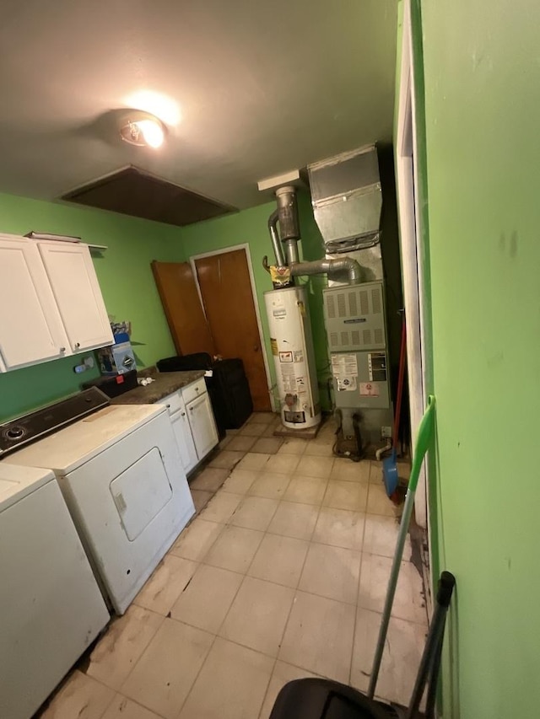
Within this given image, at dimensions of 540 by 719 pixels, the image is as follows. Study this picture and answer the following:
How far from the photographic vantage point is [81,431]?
68.2 inches

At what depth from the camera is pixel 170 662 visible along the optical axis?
1.29 metres

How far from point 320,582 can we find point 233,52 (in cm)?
251

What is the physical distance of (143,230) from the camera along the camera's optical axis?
2.99 meters

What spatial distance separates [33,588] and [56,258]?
1.90 m

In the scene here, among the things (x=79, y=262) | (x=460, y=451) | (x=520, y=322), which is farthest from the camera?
(x=79, y=262)

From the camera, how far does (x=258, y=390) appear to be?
367 centimetres

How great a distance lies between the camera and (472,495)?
465mm

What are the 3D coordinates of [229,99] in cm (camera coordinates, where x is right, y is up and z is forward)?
(-20, 131, 144)

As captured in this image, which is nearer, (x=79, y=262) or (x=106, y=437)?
(x=106, y=437)

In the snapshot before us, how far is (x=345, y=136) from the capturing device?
6.40 ft

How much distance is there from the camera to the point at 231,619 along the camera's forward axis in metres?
1.41

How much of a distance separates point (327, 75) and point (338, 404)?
83.3 inches

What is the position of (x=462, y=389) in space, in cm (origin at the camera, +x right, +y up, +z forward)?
(33, -5, 49)

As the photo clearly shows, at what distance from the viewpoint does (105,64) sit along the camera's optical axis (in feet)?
3.71

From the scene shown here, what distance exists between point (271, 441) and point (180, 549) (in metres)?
1.32

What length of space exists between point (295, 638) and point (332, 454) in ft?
4.60

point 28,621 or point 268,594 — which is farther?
point 268,594

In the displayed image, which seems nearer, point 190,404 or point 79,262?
point 79,262

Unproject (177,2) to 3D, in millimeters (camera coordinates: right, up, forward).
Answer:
(-305, 1181, 945)

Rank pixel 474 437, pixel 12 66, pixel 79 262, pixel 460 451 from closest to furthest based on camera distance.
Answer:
pixel 474 437 < pixel 460 451 < pixel 12 66 < pixel 79 262

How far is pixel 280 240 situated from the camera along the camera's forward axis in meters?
2.78

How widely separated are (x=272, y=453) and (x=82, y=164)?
2619 millimetres
